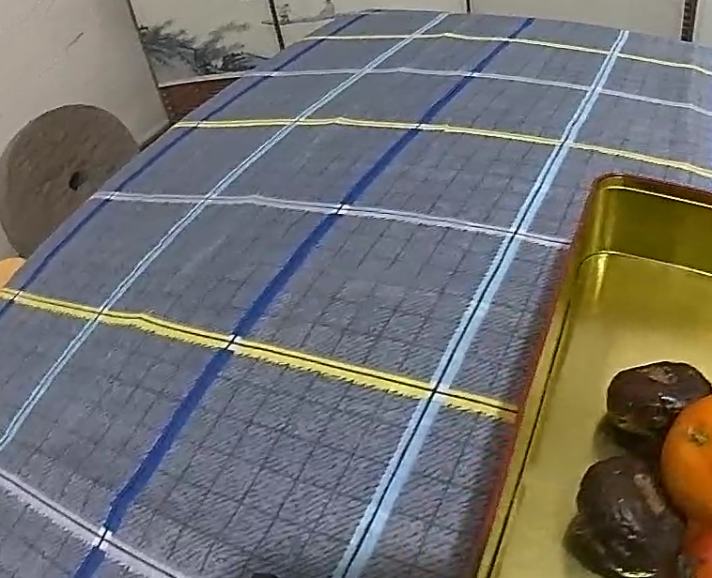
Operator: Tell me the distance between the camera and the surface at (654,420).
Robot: About 16.9 cm
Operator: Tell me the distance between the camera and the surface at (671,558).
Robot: About 13.7 cm
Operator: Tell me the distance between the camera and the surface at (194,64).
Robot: About 157.3 cm
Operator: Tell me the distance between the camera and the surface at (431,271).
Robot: About 28.2 cm
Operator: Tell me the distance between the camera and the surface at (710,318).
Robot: About 22.6 cm
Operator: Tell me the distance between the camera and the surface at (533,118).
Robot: About 39.3 cm
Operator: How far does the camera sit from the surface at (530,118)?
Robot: About 39.4 cm
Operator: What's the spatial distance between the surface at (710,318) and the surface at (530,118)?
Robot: About 21.8 cm
